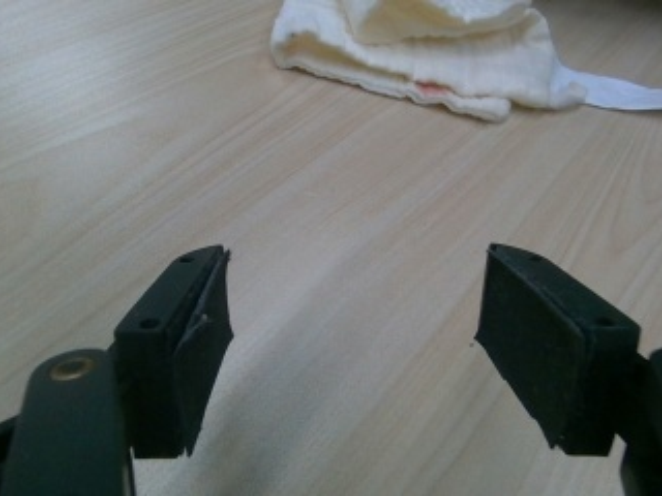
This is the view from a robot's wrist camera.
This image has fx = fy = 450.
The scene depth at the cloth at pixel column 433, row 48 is 9.5 inches.
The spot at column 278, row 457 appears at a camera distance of 5.0 inches.
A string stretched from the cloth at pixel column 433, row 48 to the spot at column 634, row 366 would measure 8.4 inches.
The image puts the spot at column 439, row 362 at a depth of 6.0 inches.
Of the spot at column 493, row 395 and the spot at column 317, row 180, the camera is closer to the spot at column 493, row 395.
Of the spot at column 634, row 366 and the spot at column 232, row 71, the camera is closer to the spot at column 634, row 366.
